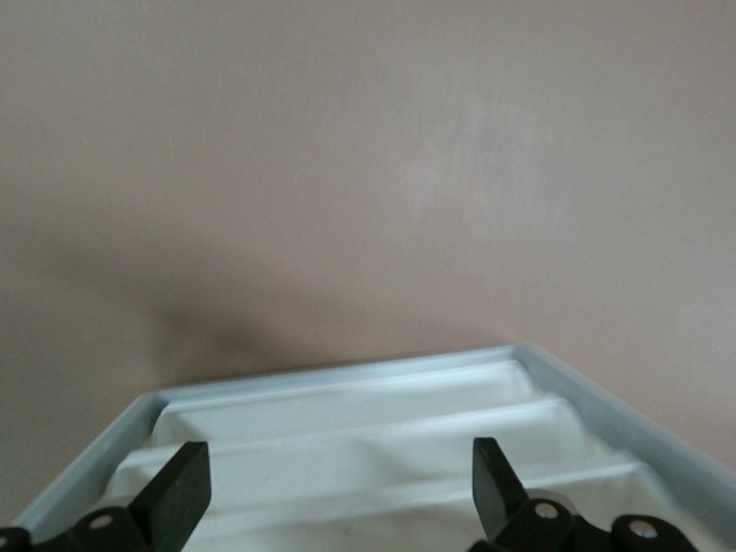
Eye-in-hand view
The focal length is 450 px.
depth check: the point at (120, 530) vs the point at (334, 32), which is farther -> point at (334, 32)
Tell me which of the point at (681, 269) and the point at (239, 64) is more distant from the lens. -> point at (681, 269)
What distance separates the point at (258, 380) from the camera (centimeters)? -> 31.9
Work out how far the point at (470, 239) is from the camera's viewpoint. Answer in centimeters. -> 32.6
